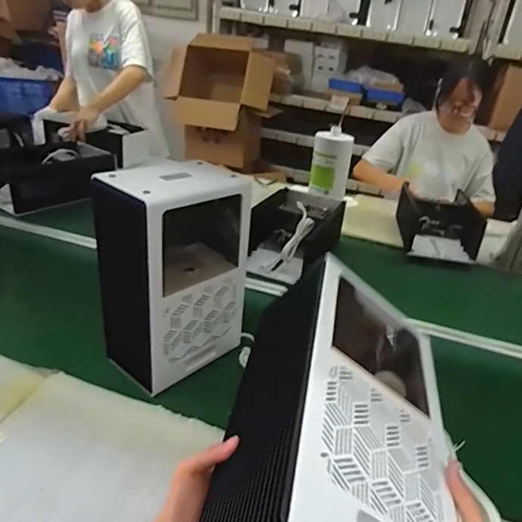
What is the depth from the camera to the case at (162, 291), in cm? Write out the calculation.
Edges: (164, 160), (164, 390)
Real size parallel to the image plane ≈ 39.7 cm
Size in pixels = 390 - 160 = 230 px
Focal length ≈ 430 px
Depth = focal length · real size / size in pixels = 430 · 39.7 / 230 = 74.2 cm
